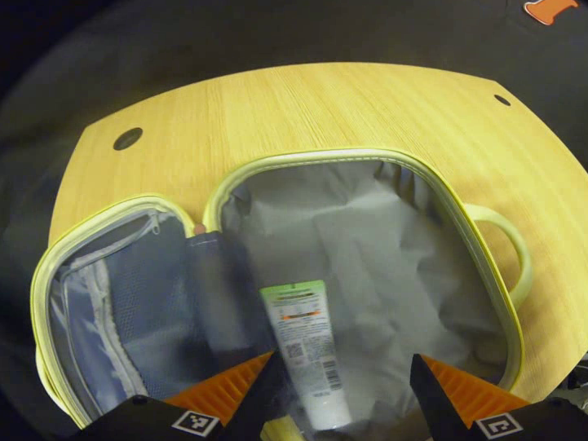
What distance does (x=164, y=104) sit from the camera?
0.416 metres

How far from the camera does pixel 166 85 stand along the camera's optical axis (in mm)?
434

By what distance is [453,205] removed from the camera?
21.6 cm

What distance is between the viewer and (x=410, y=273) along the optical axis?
246mm

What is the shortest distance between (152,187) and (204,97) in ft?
0.758

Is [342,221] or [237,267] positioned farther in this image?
[342,221]

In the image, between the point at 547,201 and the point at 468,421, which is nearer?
the point at 468,421

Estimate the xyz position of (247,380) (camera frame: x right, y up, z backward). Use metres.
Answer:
(-0.028, -0.088, -0.107)

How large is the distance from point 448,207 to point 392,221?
71mm

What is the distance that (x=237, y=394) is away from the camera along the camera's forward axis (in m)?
0.092

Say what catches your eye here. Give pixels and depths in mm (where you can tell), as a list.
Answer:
- suitcase (246, 269)
- desk (350, 108): 396 mm
- tube (307, 353)

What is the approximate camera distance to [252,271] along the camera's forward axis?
24.2 cm

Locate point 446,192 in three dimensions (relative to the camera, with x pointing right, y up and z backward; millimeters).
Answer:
(145, 35, -221)

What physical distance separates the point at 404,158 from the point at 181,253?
0.775 ft

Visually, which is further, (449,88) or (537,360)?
(449,88)

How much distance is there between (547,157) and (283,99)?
0.599m

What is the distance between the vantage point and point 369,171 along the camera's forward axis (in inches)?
10.41

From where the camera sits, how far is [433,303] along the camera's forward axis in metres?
0.224
